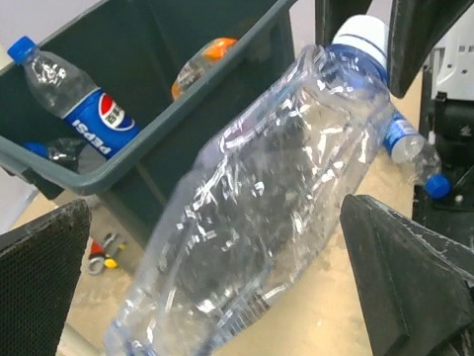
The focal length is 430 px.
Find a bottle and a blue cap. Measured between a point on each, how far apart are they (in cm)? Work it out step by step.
Bottle: at (65, 91), depth ≈ 48.6 cm
Blue cap: at (22, 48), depth ≈ 47.3 cm
Difference across the image ≈ 6.4 cm
Depth difference = 48.6 - 47.3 = 1.3 cm
Straight-line distance = √(difference across the image² + depth difference²) = √(6.4² + 1.3²) = 6.5 cm
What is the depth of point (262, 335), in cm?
54.1
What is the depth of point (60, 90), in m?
0.484
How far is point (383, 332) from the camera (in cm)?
11.2
